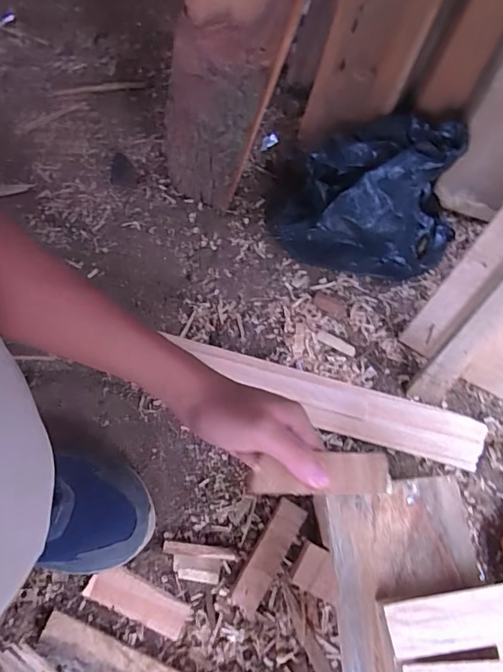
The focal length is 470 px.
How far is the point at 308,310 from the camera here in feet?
1.892

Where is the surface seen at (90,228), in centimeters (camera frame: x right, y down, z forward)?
(-21.4, -14.3, 62.6)

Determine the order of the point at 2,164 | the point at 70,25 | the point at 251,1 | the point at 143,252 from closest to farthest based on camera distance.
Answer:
the point at 251,1, the point at 143,252, the point at 2,164, the point at 70,25

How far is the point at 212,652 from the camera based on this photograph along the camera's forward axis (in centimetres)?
44.9

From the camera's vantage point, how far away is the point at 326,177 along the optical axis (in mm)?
586

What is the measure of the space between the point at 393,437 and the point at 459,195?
319 mm

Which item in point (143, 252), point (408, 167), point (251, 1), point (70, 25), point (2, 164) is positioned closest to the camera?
point (251, 1)

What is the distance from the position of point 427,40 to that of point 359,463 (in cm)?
47.3

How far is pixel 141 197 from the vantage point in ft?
2.135

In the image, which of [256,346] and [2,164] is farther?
[2,164]

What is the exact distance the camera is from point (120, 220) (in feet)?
2.065

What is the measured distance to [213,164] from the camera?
1.912ft

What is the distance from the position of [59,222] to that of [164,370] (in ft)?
1.284

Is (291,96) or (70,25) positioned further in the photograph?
(70,25)

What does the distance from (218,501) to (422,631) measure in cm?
23.3

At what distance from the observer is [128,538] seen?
45.0 cm

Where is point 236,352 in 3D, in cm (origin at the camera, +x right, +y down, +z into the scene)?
(-1.8, 1.9, 55.1)

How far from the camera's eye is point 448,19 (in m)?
0.508

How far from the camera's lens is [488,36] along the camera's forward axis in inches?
20.31

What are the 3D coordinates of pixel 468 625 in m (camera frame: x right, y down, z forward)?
(0.151, 0.201, 0.328)

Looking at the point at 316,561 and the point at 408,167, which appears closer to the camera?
the point at 316,561

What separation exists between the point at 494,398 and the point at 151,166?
0.545m

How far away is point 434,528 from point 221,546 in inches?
8.38
